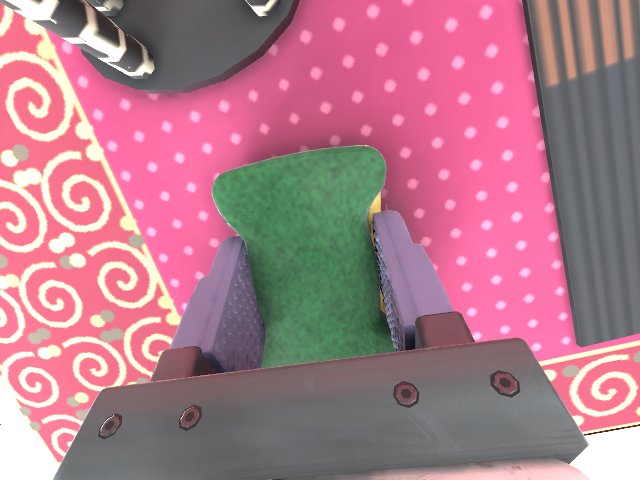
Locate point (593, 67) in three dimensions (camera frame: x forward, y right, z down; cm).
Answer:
(11.8, 10.7, -6.7)

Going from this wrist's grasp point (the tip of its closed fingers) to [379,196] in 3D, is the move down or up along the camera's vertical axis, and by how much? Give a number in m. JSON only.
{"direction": "up", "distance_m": 0.026}

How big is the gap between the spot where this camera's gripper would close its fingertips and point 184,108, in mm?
88

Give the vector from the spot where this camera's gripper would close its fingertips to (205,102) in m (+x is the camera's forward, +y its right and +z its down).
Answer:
(0.001, -0.048, -0.068)

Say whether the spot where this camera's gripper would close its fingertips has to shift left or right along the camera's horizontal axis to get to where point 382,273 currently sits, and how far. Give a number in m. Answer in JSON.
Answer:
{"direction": "right", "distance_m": 0.024}

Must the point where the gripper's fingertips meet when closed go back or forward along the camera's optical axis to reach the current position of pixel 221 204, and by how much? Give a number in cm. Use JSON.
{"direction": "back", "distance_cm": 1.9}

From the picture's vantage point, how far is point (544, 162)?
0.131 metres

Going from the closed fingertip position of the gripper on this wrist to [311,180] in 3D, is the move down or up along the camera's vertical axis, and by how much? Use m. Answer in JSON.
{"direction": "up", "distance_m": 0.029}

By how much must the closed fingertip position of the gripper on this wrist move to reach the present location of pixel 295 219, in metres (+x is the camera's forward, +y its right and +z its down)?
(-0.021, -0.007, -0.015)

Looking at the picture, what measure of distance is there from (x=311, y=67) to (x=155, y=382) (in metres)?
0.124

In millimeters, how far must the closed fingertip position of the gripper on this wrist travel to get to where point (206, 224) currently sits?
57

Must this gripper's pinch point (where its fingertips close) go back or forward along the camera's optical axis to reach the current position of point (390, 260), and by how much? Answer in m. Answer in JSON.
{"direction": "back", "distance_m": 0.036}

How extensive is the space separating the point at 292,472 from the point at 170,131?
5.39 inches

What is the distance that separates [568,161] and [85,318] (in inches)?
9.69

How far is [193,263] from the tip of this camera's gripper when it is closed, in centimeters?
6.5

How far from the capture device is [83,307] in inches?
6.37

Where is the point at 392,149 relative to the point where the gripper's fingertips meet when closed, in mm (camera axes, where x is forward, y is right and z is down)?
(2, 33, -48)

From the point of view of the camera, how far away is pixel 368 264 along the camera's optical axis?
115 mm

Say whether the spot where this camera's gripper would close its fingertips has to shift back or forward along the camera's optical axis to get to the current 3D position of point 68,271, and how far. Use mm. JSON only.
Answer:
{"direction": "forward", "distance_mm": 26}

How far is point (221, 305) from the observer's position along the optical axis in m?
0.094
